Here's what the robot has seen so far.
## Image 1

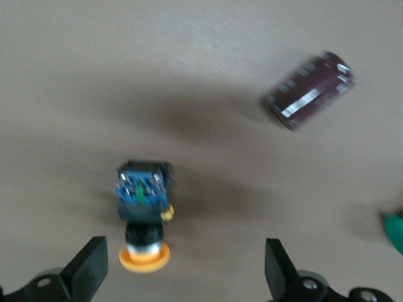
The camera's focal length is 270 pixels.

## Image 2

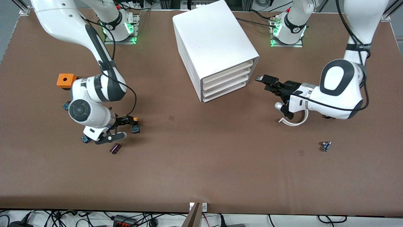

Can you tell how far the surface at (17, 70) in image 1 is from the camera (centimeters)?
Estimated at 20.0 cm.
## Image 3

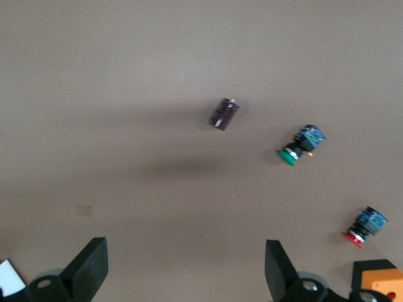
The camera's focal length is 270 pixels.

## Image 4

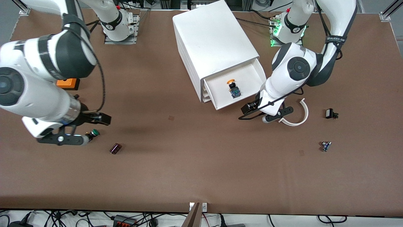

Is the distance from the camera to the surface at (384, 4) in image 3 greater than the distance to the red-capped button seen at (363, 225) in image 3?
No
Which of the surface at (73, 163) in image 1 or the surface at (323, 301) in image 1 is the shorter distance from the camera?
Going with the surface at (323, 301) in image 1.
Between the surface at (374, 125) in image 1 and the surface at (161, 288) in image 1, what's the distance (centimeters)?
roughly 22.7 cm
